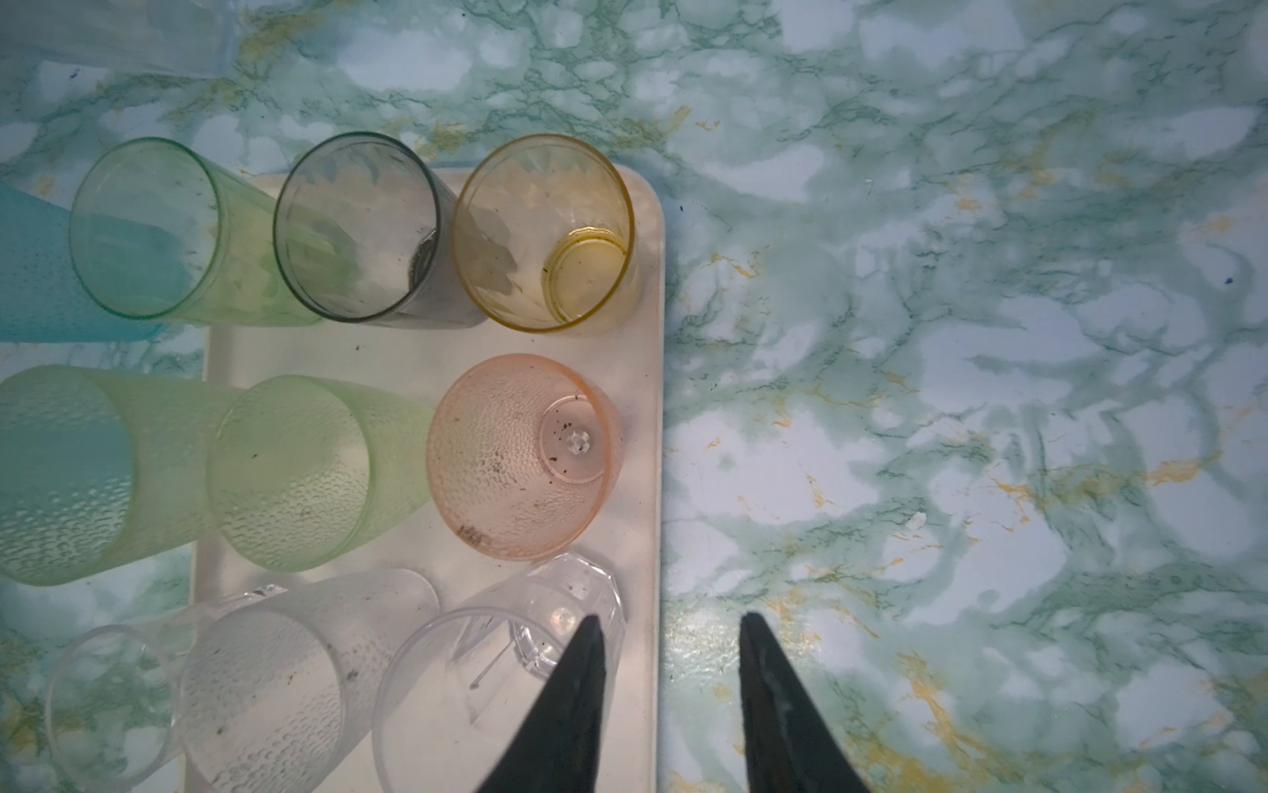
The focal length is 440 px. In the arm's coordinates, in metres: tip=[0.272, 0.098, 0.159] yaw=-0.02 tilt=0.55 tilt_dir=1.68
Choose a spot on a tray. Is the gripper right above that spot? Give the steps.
Tray: at (407, 361)
Where the gripper would land: (685, 505)
Gap right in the image ≈ -0.162 m
Gap up in the image ≈ 0.076 m
Image right, in the arm's axes = (cos(yaw), sin(yaw)) = (cos(-0.02), sin(-0.02)) = (1.000, -0.020)
Image up, in the arm's axes = (-sin(yaw), cos(yaw)) = (0.020, 1.000)
Move = gap right · image right + gap up · image up = -0.162 · (1.000, -0.020) + 0.076 · (0.020, 1.000) = (-0.160, 0.079) m
Goal = tip + move = (0.272, 0.098) + (-0.160, 0.079) = (0.112, 0.177) m
Length of the move = √((-0.160)² + 0.079²) = 0.178 m
Lined up (within 0.02 m)? 0.178 ≥ 0.02, so no
